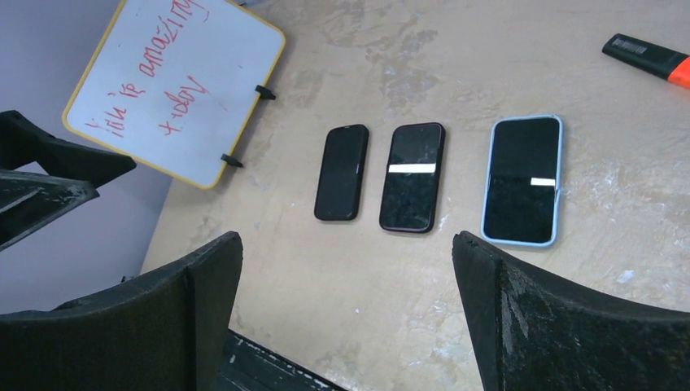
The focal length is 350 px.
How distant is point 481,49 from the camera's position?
1.571 feet

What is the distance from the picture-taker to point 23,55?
62.6 cm

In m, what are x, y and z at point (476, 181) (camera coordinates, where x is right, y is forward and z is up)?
(0.152, 0.431, 0.025)

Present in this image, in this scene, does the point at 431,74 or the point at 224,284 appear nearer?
the point at 224,284

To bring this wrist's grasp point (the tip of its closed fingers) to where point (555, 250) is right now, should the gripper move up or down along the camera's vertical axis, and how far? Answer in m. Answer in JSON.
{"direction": "down", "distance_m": 0.036}

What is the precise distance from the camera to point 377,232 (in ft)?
1.594

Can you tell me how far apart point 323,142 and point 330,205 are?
122 mm

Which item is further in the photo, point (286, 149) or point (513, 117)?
point (286, 149)

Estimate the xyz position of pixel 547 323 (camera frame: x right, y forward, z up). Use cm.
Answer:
(4.4, 7.8, -2.7)

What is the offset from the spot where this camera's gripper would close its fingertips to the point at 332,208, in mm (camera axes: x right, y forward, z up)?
(-27, 376, 5)

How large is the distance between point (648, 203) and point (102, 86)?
2.647ft

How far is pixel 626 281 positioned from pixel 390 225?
0.829ft

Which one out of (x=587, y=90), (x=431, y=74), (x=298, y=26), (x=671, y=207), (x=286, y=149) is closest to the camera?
(x=671, y=207)

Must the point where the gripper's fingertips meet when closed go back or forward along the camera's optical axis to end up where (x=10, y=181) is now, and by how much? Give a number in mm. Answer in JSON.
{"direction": "forward", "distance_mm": 105}

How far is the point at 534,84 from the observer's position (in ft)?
1.396

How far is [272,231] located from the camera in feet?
1.963

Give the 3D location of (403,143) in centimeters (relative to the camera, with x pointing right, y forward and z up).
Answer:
(7.2, 48.9, 8.0)

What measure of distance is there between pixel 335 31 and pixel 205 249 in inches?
24.97

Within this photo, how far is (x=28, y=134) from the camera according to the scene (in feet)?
1.102

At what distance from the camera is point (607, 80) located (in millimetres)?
383

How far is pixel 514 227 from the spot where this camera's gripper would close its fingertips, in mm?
292

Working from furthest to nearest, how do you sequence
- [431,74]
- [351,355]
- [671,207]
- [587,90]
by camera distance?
1. [431,74]
2. [351,355]
3. [587,90]
4. [671,207]

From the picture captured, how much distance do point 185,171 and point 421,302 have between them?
49.9 cm

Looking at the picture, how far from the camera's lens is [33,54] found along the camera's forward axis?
63.6 cm

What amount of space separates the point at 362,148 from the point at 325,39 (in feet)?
0.893

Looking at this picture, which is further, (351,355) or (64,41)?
(64,41)

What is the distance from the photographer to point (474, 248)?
0.123 m
